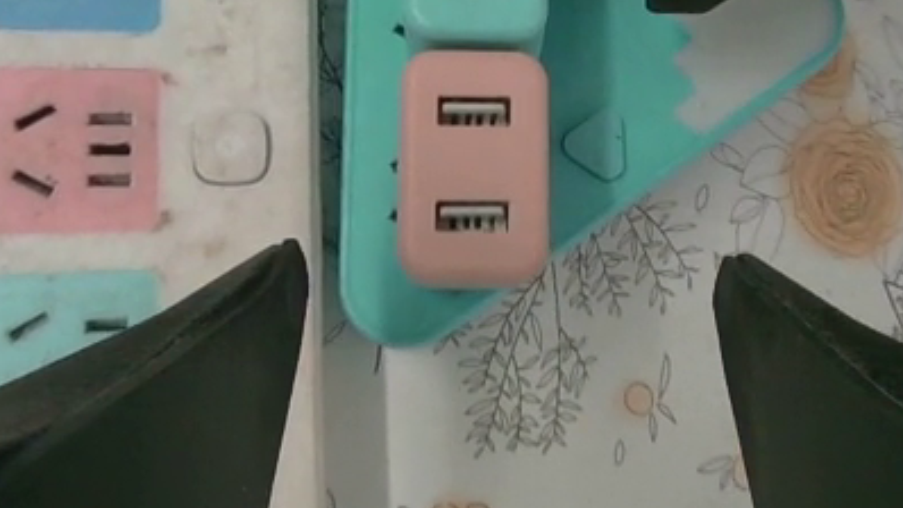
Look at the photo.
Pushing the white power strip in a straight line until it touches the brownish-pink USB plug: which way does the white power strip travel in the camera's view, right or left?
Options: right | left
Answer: right
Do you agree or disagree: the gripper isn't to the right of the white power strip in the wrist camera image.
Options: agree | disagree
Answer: disagree
